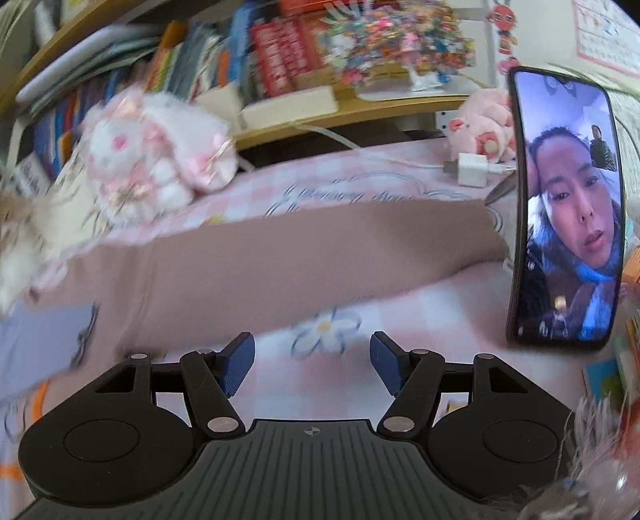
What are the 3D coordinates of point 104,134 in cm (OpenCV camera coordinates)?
(-23.6, -15.1, 25.7)

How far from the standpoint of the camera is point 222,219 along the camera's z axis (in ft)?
0.97

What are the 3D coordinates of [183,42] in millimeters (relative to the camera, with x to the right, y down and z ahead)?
(-182, -324, 311)

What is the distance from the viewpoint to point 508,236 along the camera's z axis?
18.3 cm

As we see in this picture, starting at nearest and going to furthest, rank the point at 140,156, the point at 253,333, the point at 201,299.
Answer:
the point at 253,333 < the point at 201,299 < the point at 140,156

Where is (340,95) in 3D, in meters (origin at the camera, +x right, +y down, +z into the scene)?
(0.041, -0.233, 0.358)

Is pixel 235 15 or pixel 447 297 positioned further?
pixel 235 15

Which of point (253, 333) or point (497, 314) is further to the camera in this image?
point (253, 333)

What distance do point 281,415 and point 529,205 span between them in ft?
0.56

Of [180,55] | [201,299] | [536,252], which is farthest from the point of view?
[180,55]

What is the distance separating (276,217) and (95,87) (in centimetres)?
41.5

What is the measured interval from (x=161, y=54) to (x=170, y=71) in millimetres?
35

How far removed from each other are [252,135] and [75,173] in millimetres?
334

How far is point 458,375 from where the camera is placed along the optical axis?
77 millimetres

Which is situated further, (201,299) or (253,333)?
(201,299)

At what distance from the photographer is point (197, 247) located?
10.18 inches

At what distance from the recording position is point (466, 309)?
0.16 m

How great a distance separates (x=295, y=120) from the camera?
0.34 meters

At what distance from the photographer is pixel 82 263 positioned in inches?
11.21

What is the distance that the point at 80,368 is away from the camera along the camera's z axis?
0.598 feet

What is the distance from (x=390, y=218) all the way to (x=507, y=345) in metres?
0.13

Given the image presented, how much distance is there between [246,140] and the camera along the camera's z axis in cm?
34.8

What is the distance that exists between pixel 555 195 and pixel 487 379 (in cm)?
11.2
